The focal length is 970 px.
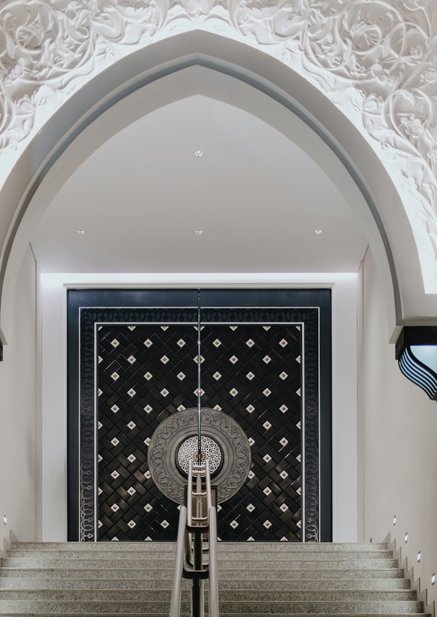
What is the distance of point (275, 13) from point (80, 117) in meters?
1.32

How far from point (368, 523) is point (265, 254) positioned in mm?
3258

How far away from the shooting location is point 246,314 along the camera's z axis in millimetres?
12088

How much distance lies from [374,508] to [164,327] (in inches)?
136

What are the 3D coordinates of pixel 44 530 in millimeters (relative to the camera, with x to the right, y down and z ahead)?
(-2123, 2704, 11716)

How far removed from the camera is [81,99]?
568 centimetres

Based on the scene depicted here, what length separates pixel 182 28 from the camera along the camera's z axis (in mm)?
5812

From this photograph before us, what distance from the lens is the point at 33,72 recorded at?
568cm

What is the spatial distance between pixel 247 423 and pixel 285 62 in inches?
267

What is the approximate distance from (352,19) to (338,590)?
3.57 m

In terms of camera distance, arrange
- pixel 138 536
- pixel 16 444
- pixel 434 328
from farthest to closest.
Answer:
pixel 138 536, pixel 16 444, pixel 434 328

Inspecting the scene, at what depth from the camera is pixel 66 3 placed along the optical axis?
19.0 feet

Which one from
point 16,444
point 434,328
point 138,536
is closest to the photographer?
point 434,328

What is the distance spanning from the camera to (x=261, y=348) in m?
12.0

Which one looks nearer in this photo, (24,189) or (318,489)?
(24,189)

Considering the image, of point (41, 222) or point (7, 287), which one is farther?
point (41, 222)

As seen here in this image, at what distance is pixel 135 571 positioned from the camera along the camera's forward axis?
691 centimetres

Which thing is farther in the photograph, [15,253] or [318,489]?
[318,489]

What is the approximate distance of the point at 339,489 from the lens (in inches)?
467

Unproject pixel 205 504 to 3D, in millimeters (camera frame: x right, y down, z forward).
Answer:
(-109, 1582, 7805)

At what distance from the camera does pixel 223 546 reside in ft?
25.9

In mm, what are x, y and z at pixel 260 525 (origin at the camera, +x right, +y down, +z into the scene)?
(517, 2659, 11857)

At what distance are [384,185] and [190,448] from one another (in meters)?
6.83
